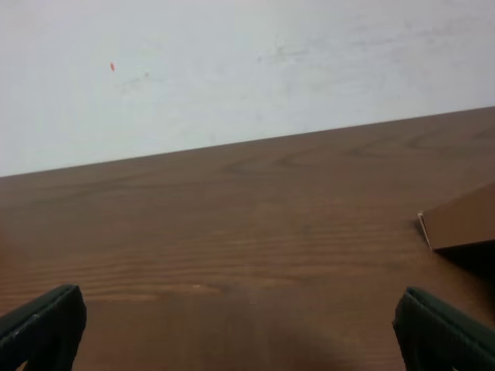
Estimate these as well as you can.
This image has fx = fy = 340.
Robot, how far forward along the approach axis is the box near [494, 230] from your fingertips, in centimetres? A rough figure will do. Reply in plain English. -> In the pointing direction, the distance still to close between the jaws and the box near [494, 230] is 13 centimetres.
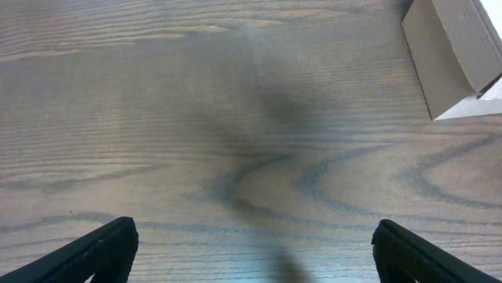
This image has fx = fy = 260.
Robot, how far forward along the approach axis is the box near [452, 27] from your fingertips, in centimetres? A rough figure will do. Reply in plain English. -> In the pointing direction, the distance still to close between the jaws and the box near [452, 27] is 18 centimetres.
